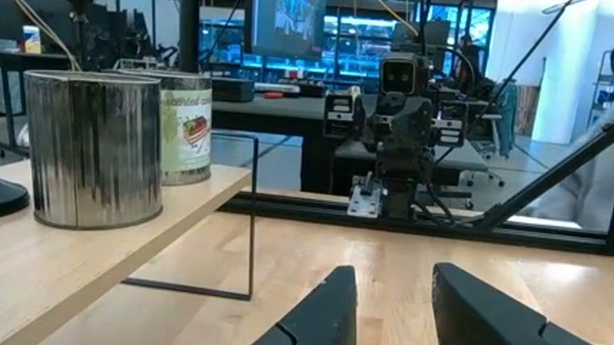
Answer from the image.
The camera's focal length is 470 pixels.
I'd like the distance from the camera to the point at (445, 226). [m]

0.754m

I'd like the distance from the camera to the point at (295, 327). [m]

0.073m

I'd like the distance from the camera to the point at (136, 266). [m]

0.267m

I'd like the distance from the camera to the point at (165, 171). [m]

0.396m

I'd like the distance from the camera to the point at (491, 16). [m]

4.713m

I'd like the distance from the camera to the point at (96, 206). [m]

0.288m

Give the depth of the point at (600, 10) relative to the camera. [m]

4.521m

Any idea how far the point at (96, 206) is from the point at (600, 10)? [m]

5.508m

